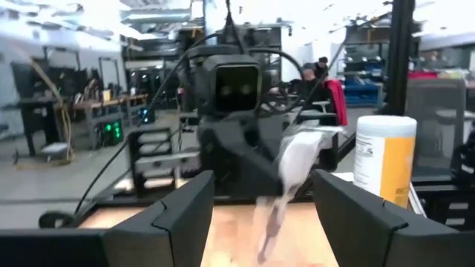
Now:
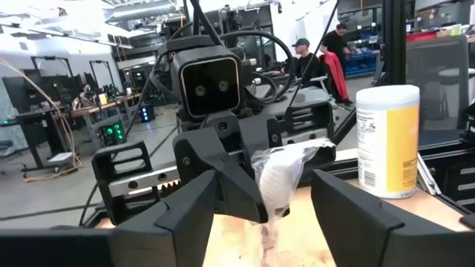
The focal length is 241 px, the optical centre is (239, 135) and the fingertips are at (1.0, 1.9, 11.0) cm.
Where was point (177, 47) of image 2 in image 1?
[207, 53]
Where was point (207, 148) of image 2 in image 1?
[231, 137]
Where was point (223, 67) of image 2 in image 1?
[248, 72]
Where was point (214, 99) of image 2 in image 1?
[236, 99]
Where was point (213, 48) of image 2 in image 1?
[241, 56]
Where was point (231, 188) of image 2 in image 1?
[249, 170]
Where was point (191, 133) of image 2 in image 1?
[216, 124]
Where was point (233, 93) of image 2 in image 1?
[252, 97]
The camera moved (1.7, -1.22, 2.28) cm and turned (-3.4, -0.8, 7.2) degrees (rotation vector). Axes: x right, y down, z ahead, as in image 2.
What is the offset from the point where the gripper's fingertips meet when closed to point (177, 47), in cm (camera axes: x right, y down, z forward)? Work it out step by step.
In image 1: (207, 53)
Lens distortion: small
Without the rotation = (207, 53) rotated by (3.4, 0.8, -7.2) degrees = (199, 42)
Shift in x = 199 - 177 = 22 px
Pixels from centre = 199 - 239 = -40 px
Depth = (focal length · move right - pixels from centre · move ahead) / shift = (241 · 1.7 - (-40) · 2.28) / 22 = (409.7 - (-91.2)) / 22 = 500.9 / 22 = 22.8 cm
Right of the camera = (x - centre x) · depth / focal length = (177 - 239) · 22.8 / 241 = -5.9 cm
Down from the camera = (y - centre y) · depth / focal length = (47 - 135) · 22.8 / 241 = -8.3 cm
Offset = (right, down, depth) - fingertips = (-5.9, -8.3, 22.8) - (1.0, 1.9, 11.0) = (-6.9, -10.2, 11.8) cm
Between the fingers? no
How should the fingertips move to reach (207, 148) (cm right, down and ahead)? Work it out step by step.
In image 1: (231, 137)
Lens distortion: small
Without the rotation = (231, 137) rotated by (3.4, 0.8, -7.2) degrees = (234, 124)
Shift in x = 234 - 207 = 27 px
Pixels from centre = 234 - 239 = -5 px
Depth = (focal length · move right - pixels from centre · move ahead) / shift = (241 · 1.7 - (-5) · 2.28) / 27 = (409.7 - (-11.4)) / 27 = 421.1 / 27 = 15.6 cm
Right of the camera = (x - centre x) · depth / focal length = (207 - 239) · 15.6 / 241 = -2.1 cm
Down from the camera = (y - centre y) · depth / focal length = (148 - 135) · 15.6 / 241 = 0.8 cm
Offset = (right, down, depth) - fingertips = (-2.1, 0.8, 15.6) - (1.0, 1.9, 11.0) = (-3.1, -1.1, 4.6) cm
Between the fingers? no
